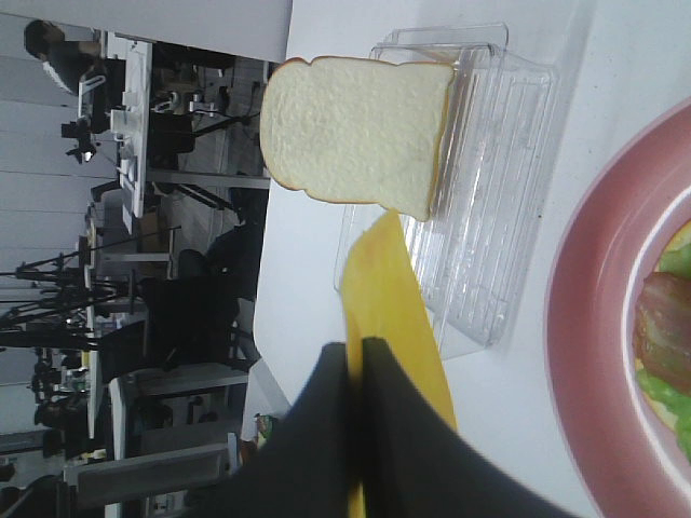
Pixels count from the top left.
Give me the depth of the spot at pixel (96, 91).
2.369 m
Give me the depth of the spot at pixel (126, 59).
2.374 m
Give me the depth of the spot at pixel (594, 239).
0.252 m
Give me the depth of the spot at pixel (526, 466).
0.313 m
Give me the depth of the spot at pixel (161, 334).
2.375 m
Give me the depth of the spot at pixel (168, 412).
3.142 m
